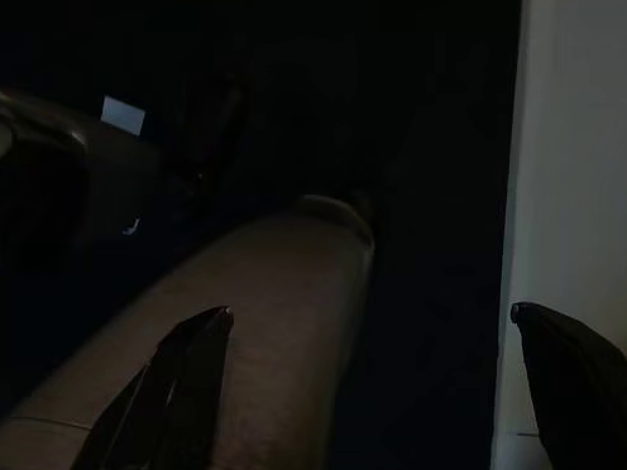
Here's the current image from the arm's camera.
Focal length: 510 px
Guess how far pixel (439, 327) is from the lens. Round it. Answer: Around 0.60 m.
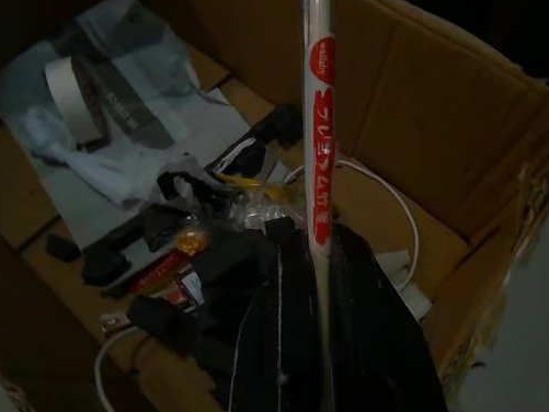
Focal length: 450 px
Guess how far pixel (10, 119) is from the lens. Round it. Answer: Around 0.38 m.
